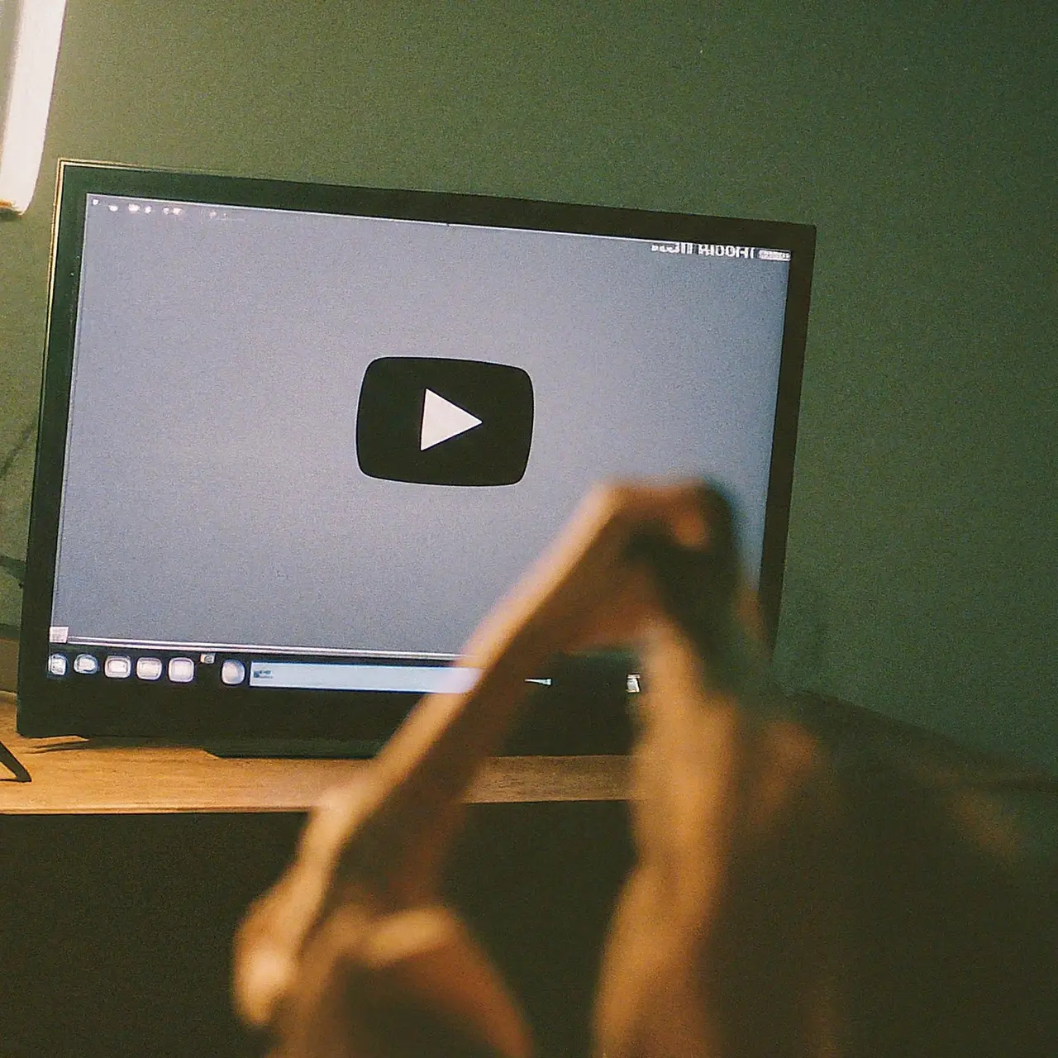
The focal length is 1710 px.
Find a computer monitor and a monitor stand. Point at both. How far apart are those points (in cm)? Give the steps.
Computer monitor: at (367, 434), depth ≈ 127.0 cm
Monitor stand: at (295, 747), depth ≈ 129.7 cm
Difference in the image plane ≈ 24.3 cm
Depth difference = 129.7 − 127.0 = 2.7 cm
Straight-line distance = √(difference in the image plane² + depth difference²) = √(24.3² + 2.7²) = 24.4 cm
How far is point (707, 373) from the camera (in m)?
1.31
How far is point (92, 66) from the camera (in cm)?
138.7
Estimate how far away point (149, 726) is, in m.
1.25
